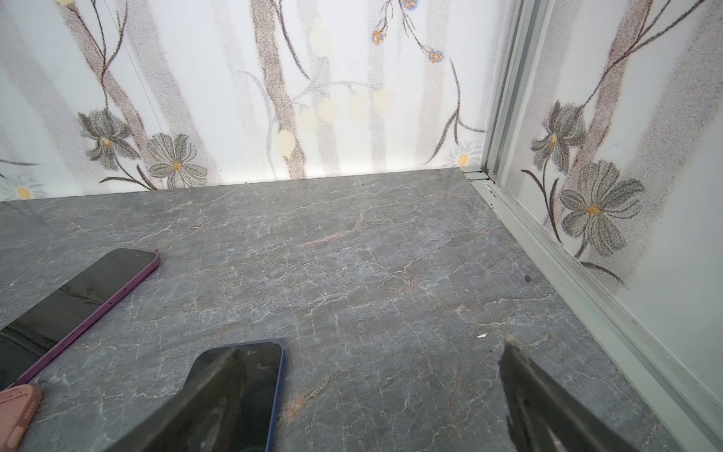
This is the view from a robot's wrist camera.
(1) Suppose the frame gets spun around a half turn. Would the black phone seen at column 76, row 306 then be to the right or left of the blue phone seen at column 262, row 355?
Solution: right
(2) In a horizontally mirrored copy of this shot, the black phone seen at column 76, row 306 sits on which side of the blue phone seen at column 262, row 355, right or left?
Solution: right
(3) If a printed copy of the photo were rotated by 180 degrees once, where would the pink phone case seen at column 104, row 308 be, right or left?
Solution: right
